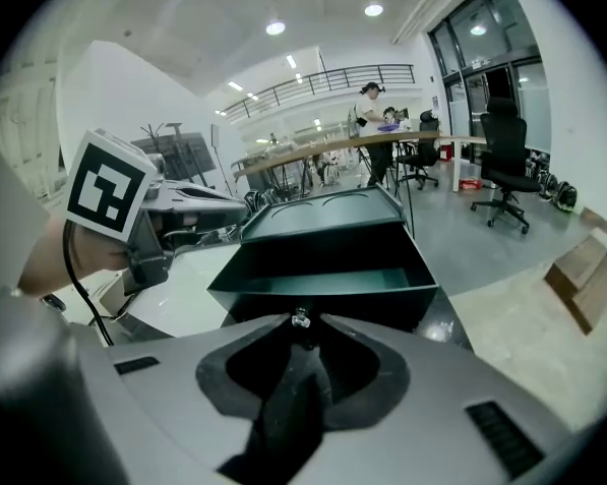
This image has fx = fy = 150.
Query: Which would the camera see as farther away: point (208, 207) or point (424, 183)?
A) point (208, 207)
B) point (424, 183)
Result: B
Query: Which would the camera see as farther away: point (249, 205) or point (364, 200)?
A) point (249, 205)
B) point (364, 200)
Result: A
Query: Which would the camera see as farther away: point (440, 188) or point (284, 207)?
A) point (440, 188)
B) point (284, 207)
Result: A
Query: If I'm looking through this camera, how far away is point (289, 102)?
A) 4.0 m
B) 2.6 m
Result: A
